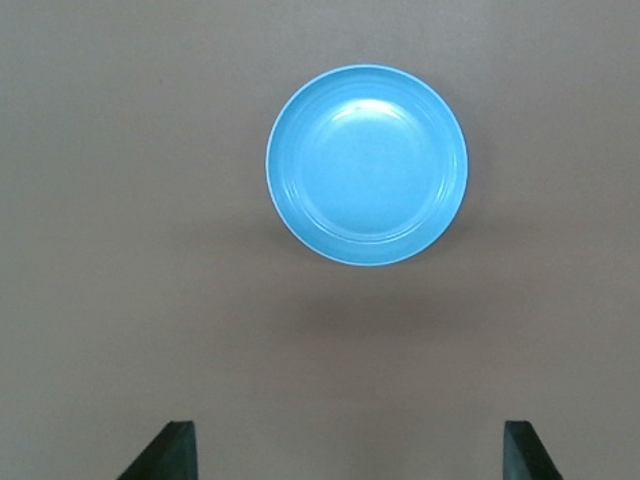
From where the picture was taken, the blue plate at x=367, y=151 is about 52.8 centimetres away.
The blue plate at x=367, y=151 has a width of 19.6 centimetres.
